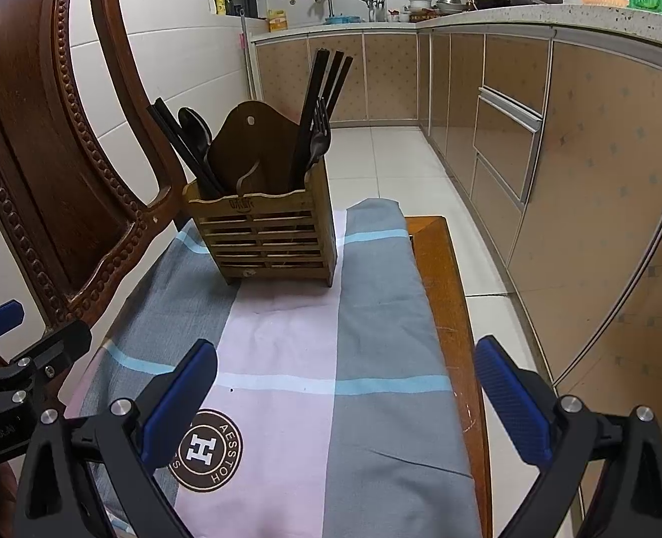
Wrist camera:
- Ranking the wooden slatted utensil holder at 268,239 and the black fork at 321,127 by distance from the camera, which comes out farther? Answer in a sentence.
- The more distant is the wooden slatted utensil holder.
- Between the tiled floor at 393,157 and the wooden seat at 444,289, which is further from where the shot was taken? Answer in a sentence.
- The tiled floor is further.
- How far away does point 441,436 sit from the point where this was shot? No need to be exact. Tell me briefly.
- Around 196 mm.
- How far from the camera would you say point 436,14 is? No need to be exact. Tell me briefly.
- Estimated at 1349 mm.
